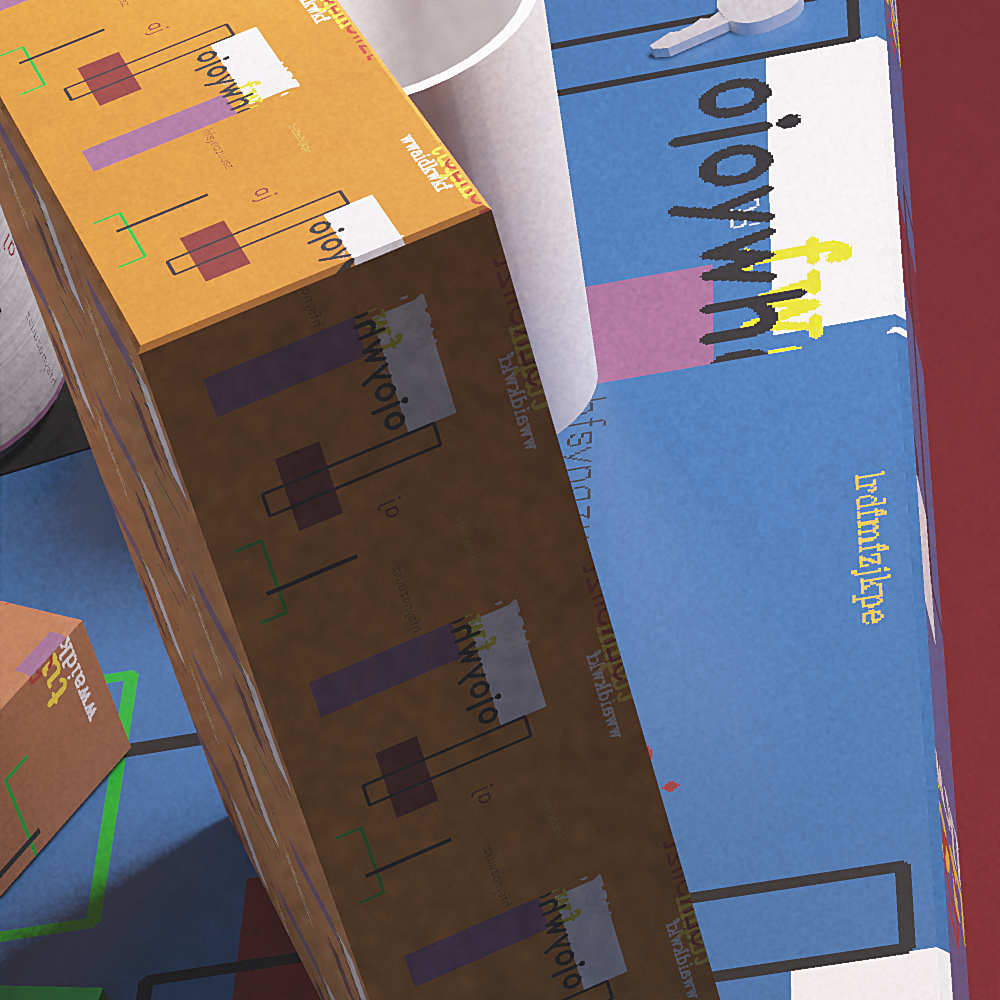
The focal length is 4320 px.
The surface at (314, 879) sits 700 millimetres from the camera.
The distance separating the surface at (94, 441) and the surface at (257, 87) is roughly 141 millimetres.
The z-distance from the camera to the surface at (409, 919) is 686 millimetres.
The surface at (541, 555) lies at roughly 657 millimetres from the camera.
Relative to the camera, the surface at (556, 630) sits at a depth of 666 millimetres.
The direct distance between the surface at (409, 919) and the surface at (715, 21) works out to 412 millimetres.
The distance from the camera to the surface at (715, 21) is 1049 millimetres.
